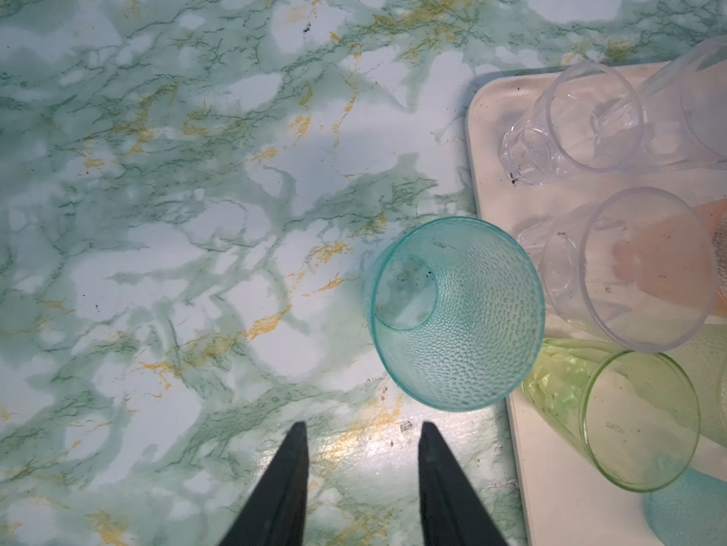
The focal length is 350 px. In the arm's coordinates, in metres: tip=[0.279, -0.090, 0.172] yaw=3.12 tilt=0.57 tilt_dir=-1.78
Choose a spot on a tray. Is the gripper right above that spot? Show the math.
Tray: pixel (585, 518)
Going straight down, the gripper lands at: (331, 337)
Error right in the picture ≈ 0.195 m
Error up in the picture ≈ -0.132 m
Picture right, in the arm's axes = (cos(yaw), sin(yaw)) = (cos(3.12), sin(3.12)) = (-1.000, 0.022)
Picture up, in the arm's axes = (-sin(yaw), cos(yaw)) = (-0.022, -1.000)
Move = error right × picture right + error up × picture up = 0.195 × (-1.000, 0.022) + (-0.132) × (-0.022, -1.000) = (-0.192, 0.136) m
New position = tip + move = (0.279, -0.090) + (-0.192, 0.136) = (0.087, 0.046) m
Length of the move = √((-0.192)² + 0.136²) = 0.235 m
Lined up (within 0.02 m)? 0.235 ≥ 0.02, so no
